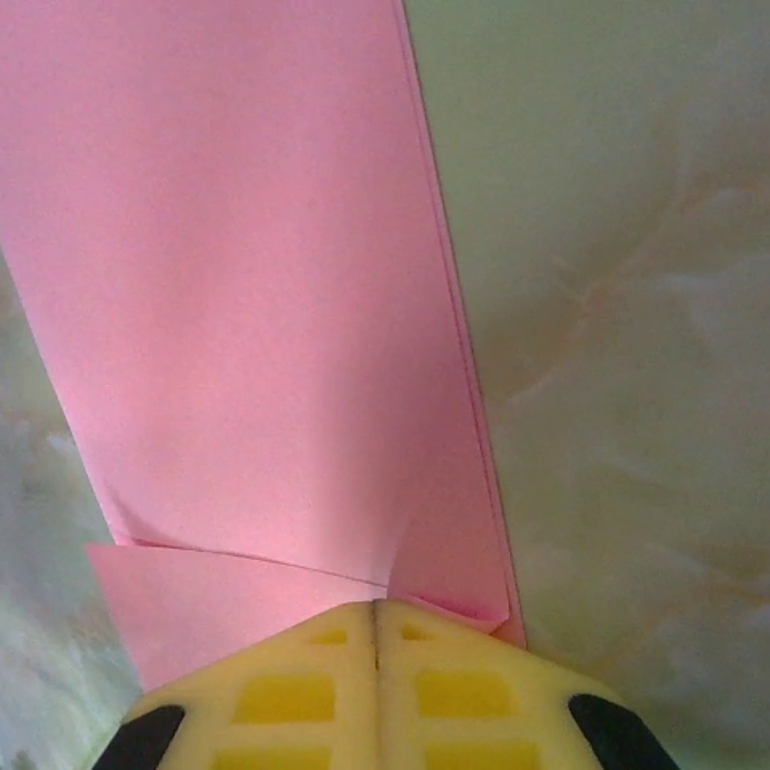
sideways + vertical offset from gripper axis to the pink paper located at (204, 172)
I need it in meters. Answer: Left by 0.023 m, up by 0.063 m.
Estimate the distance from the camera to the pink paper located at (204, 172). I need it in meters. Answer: 0.084 m.
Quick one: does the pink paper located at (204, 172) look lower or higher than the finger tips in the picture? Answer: Higher.
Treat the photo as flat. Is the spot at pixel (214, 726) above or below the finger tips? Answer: Below.
